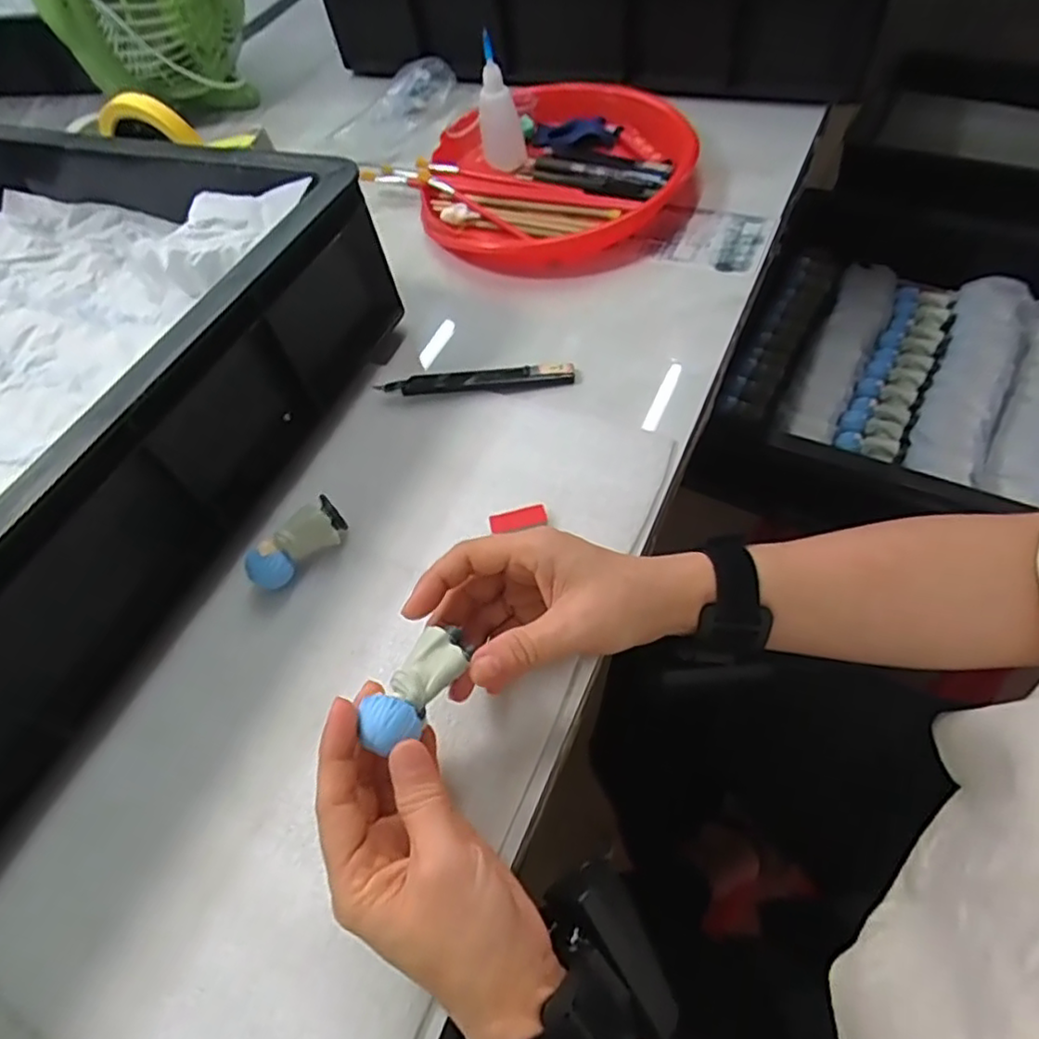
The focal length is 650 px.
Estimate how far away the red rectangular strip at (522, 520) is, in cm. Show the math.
Endpoints: (489, 525), (547, 512)
True size ≈ 3.6 cm
Size in pixels = √((547 - 489)² + (525 - 512)²) = 59 px
Distance = focal length · true size / size in pixels = 650 · 3.6 / 59 = 39.7 cm
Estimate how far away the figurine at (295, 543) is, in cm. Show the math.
Endpoints: (250, 580), (338, 510)
True size ≈ 6.7 cm
Size in pixels = √((338 - 250)² + (580 - 510)²) = 112 px
Distance = focal length · true size / size in pixels = 650 · 6.7 / 112 = 38.9 cm
